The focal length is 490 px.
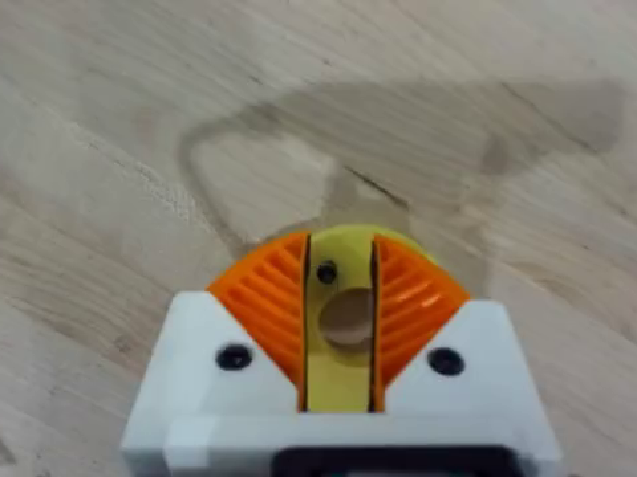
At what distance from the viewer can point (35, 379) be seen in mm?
238

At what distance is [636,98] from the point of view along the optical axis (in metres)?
0.219

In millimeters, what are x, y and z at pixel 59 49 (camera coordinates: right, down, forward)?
(-115, -84, 216)

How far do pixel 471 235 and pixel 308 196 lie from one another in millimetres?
79

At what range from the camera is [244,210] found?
226 millimetres

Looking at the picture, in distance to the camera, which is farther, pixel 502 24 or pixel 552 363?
pixel 552 363

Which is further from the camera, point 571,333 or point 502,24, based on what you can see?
point 571,333

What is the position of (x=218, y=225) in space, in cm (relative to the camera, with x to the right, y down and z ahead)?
(-4.7, -0.6, 22.7)

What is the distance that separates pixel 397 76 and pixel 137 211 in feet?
0.441

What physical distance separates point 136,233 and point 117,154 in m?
0.037

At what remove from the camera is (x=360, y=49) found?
8.50 inches

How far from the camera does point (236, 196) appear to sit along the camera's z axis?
0.739ft

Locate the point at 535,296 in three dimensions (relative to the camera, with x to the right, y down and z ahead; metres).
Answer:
(0.104, 0.028, 0.232)

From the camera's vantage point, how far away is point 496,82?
218 millimetres

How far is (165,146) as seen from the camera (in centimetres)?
22.2

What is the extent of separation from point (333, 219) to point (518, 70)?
10.7 cm

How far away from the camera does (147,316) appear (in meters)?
0.233

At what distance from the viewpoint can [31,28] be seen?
0.215 meters

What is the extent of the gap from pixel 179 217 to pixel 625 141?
0.688 ft

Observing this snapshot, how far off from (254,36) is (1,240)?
15.0 centimetres
